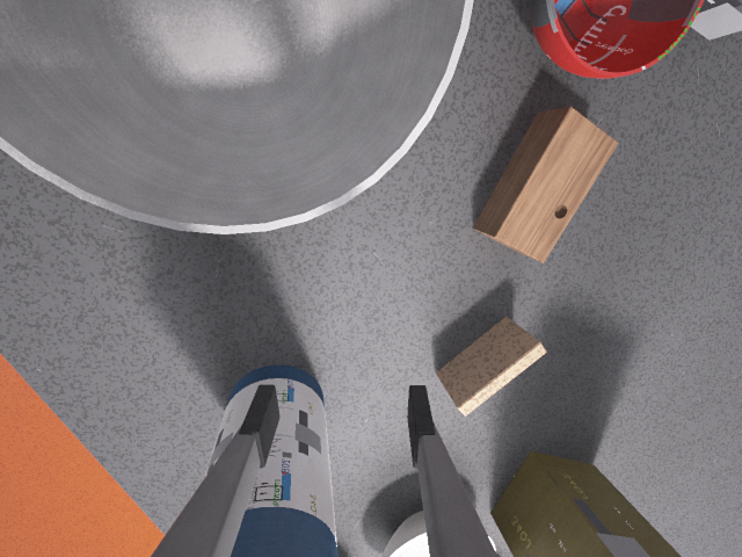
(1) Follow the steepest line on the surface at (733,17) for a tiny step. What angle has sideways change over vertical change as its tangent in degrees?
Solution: 0
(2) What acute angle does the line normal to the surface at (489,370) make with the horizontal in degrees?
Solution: 0
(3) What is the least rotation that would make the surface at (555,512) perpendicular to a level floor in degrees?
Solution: 0
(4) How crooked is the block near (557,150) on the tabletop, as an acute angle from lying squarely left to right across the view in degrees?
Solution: 63
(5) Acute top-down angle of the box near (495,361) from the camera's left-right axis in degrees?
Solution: 39
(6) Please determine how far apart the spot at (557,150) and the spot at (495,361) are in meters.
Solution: 0.13
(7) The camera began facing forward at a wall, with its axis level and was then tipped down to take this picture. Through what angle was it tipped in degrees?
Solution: 68
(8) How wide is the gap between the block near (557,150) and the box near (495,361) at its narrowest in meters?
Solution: 0.05
